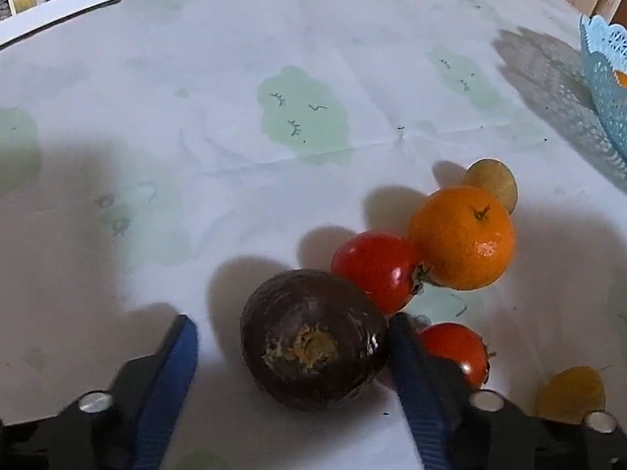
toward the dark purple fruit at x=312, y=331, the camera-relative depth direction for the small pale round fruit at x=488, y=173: closer
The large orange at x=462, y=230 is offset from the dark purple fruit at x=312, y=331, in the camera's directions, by 0.05 metres to the right, 0.03 metres up and 0.02 metres forward.
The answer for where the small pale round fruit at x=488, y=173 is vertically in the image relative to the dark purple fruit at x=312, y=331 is up.
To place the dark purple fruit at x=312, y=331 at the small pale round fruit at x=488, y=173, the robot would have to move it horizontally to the right in the image.
